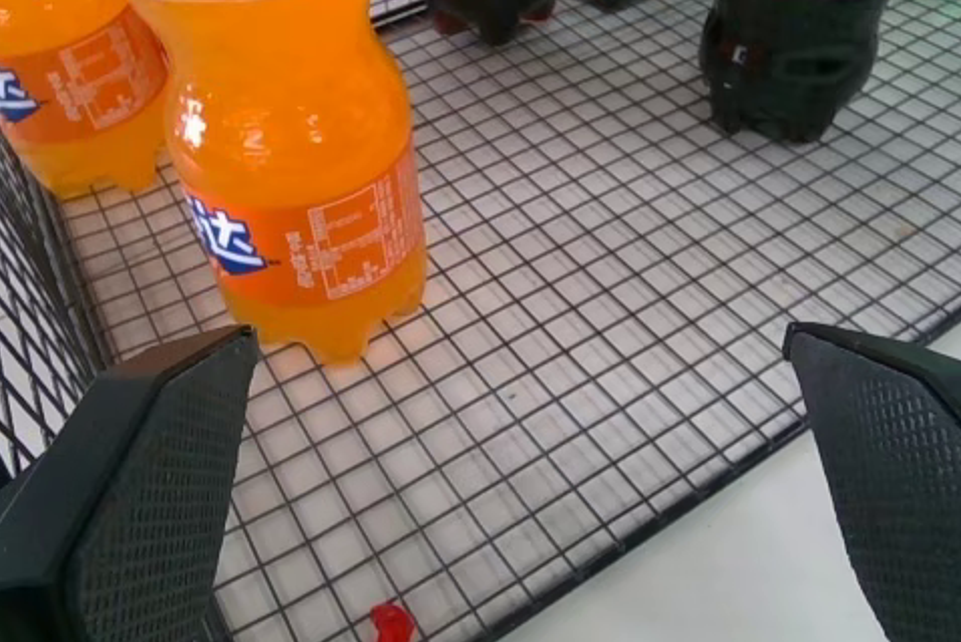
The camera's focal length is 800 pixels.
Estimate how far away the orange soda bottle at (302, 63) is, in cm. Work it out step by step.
Physical span ≈ 5.2 cm
Opposite edges: (169, 86), (387, 50)
Apparent span = √((387 − 169)² + (86 − 50)²) = 221 px
Depth = focal length × physical span ÷ apparent span = 800 × 5.2 ÷ 221 = 18.8 cm
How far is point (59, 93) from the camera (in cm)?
26.4
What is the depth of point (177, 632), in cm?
7.6
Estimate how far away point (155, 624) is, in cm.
7.1
